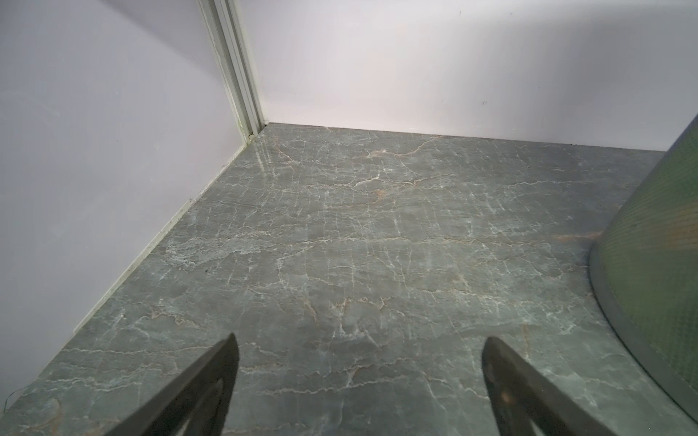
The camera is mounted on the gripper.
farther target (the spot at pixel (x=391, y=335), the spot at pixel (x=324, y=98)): the spot at pixel (x=324, y=98)
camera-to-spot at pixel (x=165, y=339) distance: 0.19 metres
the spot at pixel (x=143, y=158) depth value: 0.28 metres
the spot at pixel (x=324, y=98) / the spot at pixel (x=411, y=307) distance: 0.36 metres
